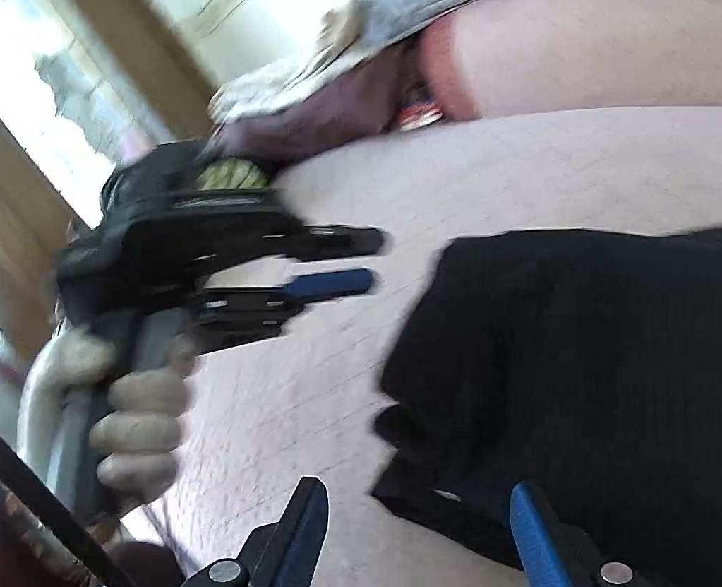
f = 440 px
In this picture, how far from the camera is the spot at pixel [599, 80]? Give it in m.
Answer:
0.462 m.
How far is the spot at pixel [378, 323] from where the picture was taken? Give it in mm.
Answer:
343 mm.
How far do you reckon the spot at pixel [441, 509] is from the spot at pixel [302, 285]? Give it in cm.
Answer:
14.6 cm.
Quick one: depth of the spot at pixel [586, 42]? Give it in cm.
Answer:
44.4 cm.
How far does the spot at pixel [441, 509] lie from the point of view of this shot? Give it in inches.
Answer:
7.2 in.
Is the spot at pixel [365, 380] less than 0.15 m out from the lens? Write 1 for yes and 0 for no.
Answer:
0
